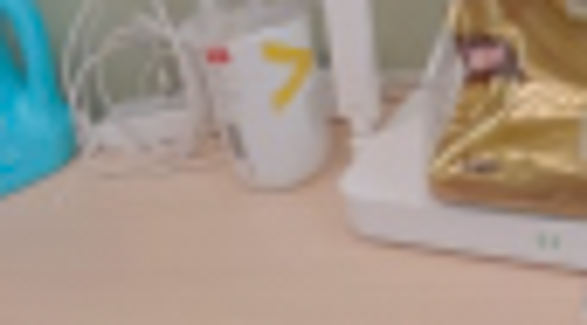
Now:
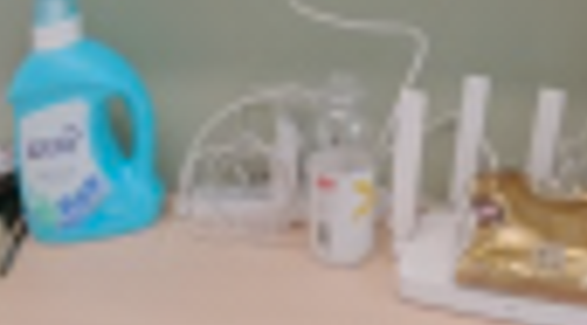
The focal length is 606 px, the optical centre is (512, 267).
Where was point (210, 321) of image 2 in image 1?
[75, 299]
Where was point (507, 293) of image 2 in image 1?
[536, 212]
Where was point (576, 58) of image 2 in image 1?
out of view
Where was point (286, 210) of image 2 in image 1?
[203, 115]
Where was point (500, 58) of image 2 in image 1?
out of view
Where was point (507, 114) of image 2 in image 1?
out of view
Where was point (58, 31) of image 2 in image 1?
out of view
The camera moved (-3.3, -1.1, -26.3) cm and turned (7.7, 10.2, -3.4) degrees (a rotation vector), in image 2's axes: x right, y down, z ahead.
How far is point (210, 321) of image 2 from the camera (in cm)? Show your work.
In image 1: (75, 299)
Lens distortion: too large to triangulate
Estimated depth ≈ 49.4 cm
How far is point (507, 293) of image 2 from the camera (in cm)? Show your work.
In image 1: (536, 212)
Lens distortion: small
Corrected for the turn = (536, 212) rotated by (-7.7, -10.2, 3.4) degrees = (428, 292)
Shift in x = 428 − 507 = -79 px
Pixels from centre = 428 − 512 = -84 px
Depth = (focal length × move right − pixels from centre × move ahead) ÷ shift = (606 × (-3.3) − (-84) × (-26.3)) ÷ (-79) = (-1999.8 − 2209.2) ÷ (-79) = -4209 ÷ (-79) = 53.3 cm
